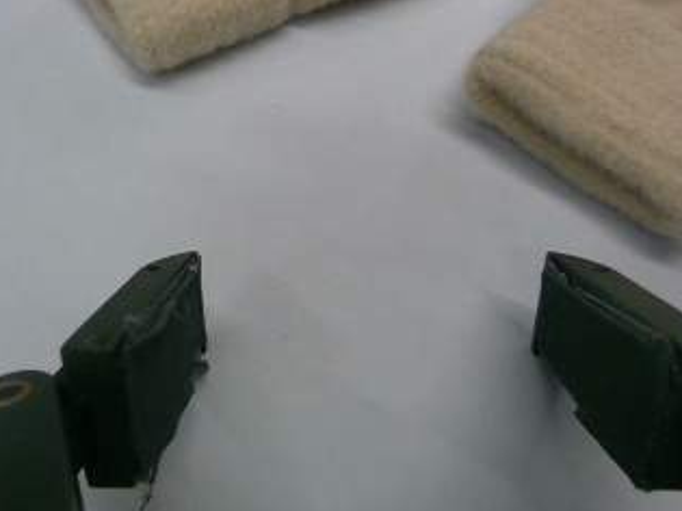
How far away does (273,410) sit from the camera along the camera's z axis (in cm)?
10.1

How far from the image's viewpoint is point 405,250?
12.0 centimetres

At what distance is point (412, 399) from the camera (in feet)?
0.34

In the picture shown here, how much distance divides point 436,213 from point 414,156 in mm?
19

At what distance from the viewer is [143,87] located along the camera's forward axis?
144 millimetres

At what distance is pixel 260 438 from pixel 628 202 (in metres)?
0.10

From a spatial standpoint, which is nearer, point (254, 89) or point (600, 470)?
point (600, 470)

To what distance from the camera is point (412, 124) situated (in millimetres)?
140

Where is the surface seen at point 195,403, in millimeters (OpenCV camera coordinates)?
(-31, 32, 101)

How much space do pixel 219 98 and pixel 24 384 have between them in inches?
4.13

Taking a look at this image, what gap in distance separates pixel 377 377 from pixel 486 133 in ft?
0.26

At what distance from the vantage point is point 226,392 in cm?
10.2

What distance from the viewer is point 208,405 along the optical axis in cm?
10.1

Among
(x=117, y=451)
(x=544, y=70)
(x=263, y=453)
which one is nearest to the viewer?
(x=117, y=451)

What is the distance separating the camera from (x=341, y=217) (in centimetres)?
12.4

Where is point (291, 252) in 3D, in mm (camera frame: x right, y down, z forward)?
(-13, -1, 119)

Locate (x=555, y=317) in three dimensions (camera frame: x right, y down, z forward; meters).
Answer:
(0.039, 0.011, 0.086)

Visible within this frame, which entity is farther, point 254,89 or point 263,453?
point 254,89

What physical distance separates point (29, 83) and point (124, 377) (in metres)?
0.13

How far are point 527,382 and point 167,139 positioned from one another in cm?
11.4

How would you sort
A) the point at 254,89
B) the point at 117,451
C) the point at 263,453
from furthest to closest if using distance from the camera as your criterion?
the point at 254,89
the point at 263,453
the point at 117,451

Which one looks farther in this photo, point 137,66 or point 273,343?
point 137,66

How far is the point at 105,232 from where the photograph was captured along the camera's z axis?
0.12 meters
